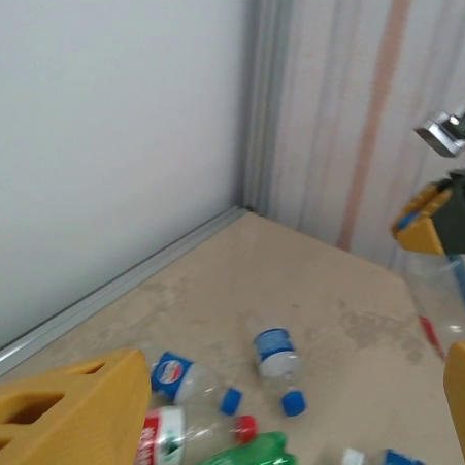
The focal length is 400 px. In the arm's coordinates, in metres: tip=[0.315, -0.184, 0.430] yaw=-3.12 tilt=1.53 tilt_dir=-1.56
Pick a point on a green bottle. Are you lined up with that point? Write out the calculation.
Green bottle: at (265, 450)
Where the gripper would land if lowered straight down: below the picture
Offset right in the picture ≈ 0.010 m
Offset up in the picture ≈ 0.194 m
Picture right, in the arm's axes = (cos(yaw), sin(yaw)) = (cos(-3.12), sin(-3.12)) = (-1.000, -0.022)
Picture up, in the arm's axes = (-sin(yaw), cos(yaw)) = (0.022, -1.000)
Move = offset right * picture right + offset up * picture up = 0.010 * (-1.000, -0.022) + 0.194 * (0.022, -1.000) = (-0.006, -0.194) m
New position = tip + move = (0.315, -0.184) + (-0.006, -0.194) = (0.309, -0.378) m
Distance to move = sqrt((-0.006)^2 + (-0.194)^2) = 0.194 m
Lined up (within 0.02 m)? 0.194 >= 0.02, so no
